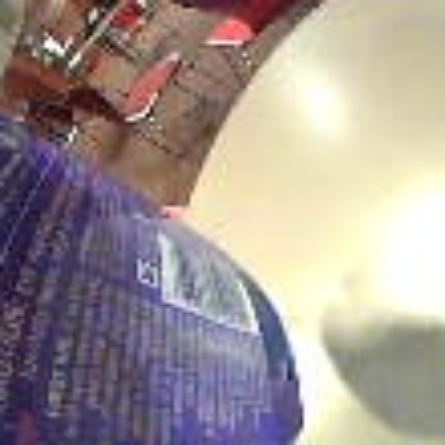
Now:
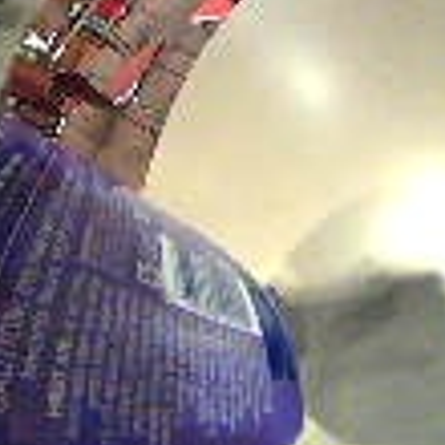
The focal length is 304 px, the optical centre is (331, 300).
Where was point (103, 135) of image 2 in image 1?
[115, 146]
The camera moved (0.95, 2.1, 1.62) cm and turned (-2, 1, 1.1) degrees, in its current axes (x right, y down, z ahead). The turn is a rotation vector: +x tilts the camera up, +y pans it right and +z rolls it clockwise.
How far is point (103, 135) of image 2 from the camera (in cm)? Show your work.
In image 1: (115, 146)
Lens distortion: too large to triangulate
Estimated depth ≈ 201.2 cm
